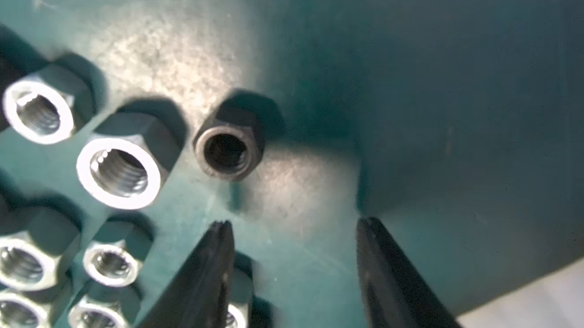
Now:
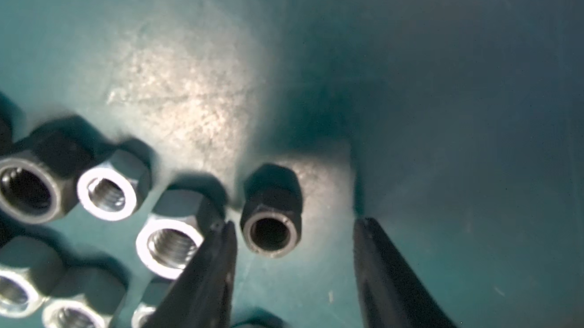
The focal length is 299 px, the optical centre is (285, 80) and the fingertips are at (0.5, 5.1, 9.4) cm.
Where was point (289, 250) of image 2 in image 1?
[249, 171]
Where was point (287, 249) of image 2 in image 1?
[247, 170]
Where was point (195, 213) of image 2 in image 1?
[142, 133]
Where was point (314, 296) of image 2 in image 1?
[284, 232]
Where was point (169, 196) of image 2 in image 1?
[115, 119]
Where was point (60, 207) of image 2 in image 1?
out of view
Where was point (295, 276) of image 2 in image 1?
[262, 208]
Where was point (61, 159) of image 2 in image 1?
out of view
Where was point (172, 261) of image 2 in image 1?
[119, 188]
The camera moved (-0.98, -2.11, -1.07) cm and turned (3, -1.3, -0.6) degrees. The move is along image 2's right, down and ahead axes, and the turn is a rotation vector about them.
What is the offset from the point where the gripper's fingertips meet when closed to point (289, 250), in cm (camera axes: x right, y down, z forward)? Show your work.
Same point in image 1: (249, 171)
Lens distortion: small, but non-square pixels can throw off triangulation
Depth: about 9.1 cm
Right of the camera: about 0.1 cm
Down from the camera: about 4.8 cm
From the fingertips = (right, down, depth) - fingertips = (0.1, 4.8, 9.1) - (0.5, 5.1, 9.4) = (-0.4, -0.3, -0.3) cm
Between the fingers? yes
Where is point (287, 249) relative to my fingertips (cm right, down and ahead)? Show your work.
Same point in image 1: (247, 170)
Lens distortion: small, but non-square pixels can throw off triangulation
Depth: about 9.1 cm
Right of the camera: about 0.1 cm
Down from the camera: about 4.8 cm
From the fingertips = (right, down, depth) - fingertips = (0.1, 4.8, 9.1) - (0.5, 5.1, 9.4) = (-0.4, -0.3, -0.3) cm
Between the fingers? yes
